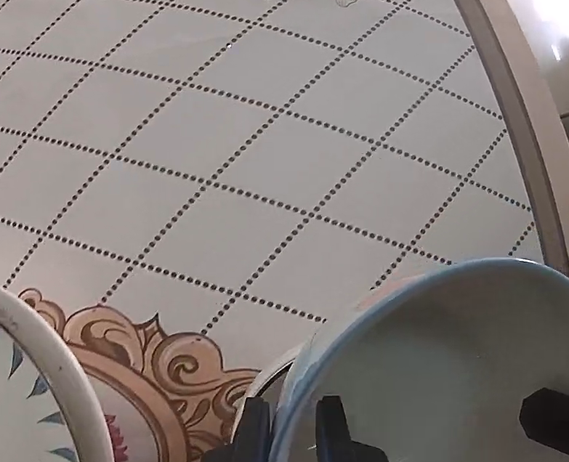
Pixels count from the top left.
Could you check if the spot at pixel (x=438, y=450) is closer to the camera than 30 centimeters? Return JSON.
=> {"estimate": true}
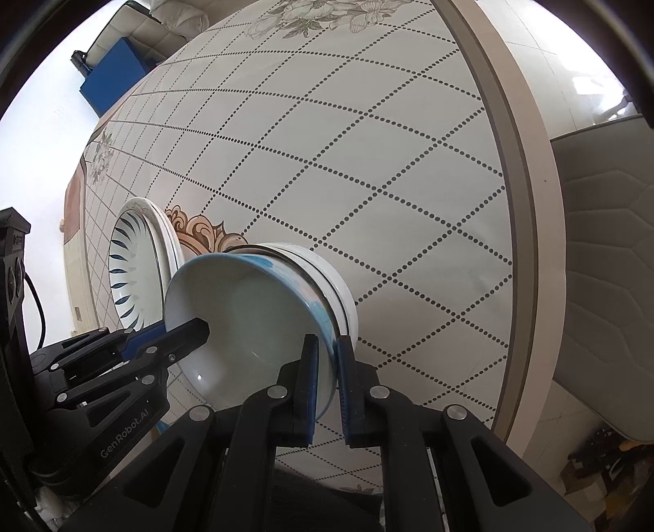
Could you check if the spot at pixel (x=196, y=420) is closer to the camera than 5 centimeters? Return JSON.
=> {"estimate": false}
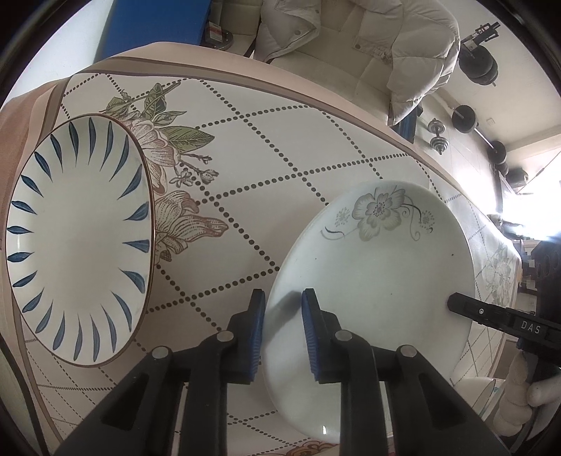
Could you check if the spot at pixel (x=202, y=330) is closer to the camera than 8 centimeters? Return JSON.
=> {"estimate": false}
